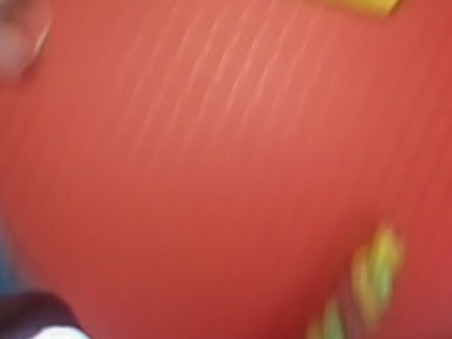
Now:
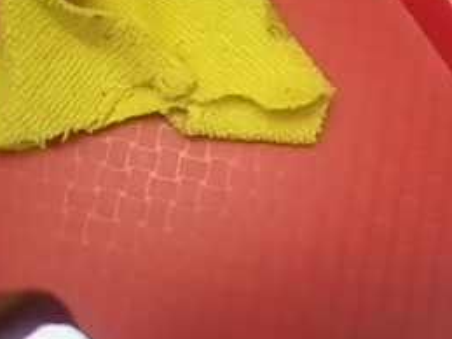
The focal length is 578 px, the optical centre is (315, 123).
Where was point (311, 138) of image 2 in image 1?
[386, 10]
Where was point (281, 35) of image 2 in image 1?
out of view
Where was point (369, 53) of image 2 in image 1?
out of view
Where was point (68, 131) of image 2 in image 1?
out of view
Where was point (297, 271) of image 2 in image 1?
[349, 116]
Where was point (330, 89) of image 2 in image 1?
out of view
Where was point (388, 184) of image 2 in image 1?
[443, 65]
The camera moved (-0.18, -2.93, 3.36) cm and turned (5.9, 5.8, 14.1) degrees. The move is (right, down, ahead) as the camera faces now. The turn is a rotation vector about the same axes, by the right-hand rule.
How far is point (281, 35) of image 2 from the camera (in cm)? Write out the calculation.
Match in image 1: out of view, so can't triangulate
Depth by eye ≈ 18.0 cm
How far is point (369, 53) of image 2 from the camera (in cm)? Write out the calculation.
Match in image 1: out of view, so can't triangulate
Depth by eye ≈ 20.5 cm
